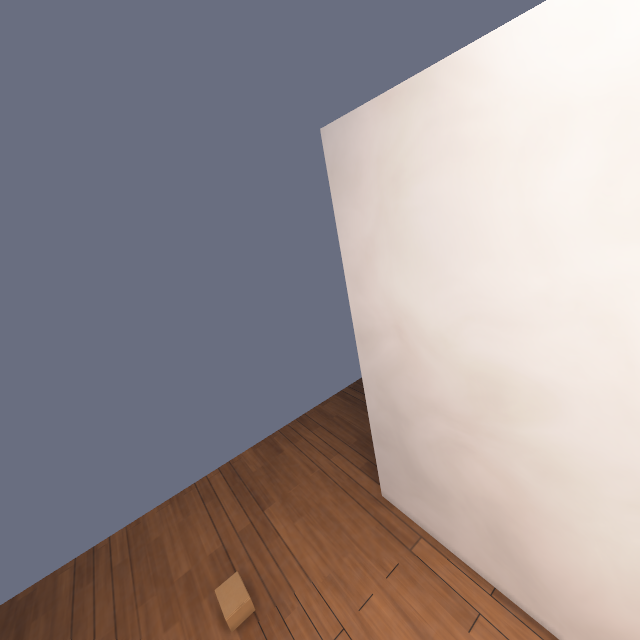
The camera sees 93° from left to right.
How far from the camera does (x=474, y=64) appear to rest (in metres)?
0.72

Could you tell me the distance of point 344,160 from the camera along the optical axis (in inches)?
44.71

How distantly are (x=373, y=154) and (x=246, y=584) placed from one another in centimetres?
202.1

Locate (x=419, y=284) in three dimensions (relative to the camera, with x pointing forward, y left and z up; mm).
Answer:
(1065, -350, 125)

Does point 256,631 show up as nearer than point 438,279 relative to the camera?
No

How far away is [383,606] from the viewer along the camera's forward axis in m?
1.33

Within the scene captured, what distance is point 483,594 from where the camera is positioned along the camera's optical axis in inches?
51.16

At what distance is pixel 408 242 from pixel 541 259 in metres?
0.40

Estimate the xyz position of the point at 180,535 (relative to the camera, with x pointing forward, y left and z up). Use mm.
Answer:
(1836, 846, -1306)

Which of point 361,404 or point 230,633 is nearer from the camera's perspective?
point 230,633

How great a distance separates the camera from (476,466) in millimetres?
1153

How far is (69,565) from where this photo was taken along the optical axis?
5.883ft

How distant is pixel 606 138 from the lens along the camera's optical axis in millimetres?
594

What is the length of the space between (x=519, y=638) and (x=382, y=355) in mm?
1179

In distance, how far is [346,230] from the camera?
1259mm

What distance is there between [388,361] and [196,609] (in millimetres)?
1508

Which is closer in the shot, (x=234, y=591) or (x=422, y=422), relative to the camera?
(x=422, y=422)

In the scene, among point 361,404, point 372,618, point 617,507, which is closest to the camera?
point 617,507

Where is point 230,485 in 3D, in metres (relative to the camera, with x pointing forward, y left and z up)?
(2.121, 0.627, -1.159)

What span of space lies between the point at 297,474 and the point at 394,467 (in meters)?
0.79

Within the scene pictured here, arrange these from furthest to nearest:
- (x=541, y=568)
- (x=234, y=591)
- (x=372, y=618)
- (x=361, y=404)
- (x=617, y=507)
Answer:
(x=361, y=404) > (x=234, y=591) > (x=372, y=618) > (x=541, y=568) > (x=617, y=507)

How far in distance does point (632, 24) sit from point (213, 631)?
2.32m

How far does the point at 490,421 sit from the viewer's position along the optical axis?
1.03m
